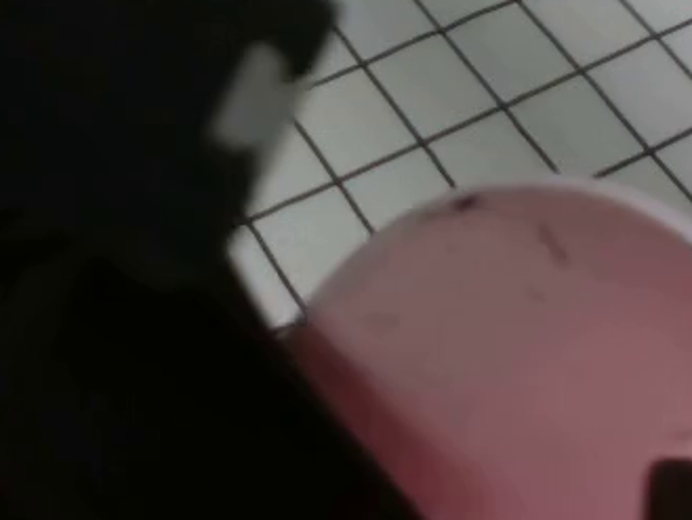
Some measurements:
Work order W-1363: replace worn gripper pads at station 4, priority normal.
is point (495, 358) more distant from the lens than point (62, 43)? yes
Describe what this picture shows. A blurry close-up shows a pink, round-edged object in front of white tiles with dark grout lines, with a large dark shape covering the left side.
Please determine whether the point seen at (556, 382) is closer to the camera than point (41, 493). no
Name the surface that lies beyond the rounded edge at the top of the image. A white tiled surface with dark lines.
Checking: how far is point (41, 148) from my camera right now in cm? 10 centimetres
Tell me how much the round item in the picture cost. Can't tell from the photo.
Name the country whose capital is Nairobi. Nairobi is the capital of Kenya.
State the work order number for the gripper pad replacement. The work order number is W-1363.
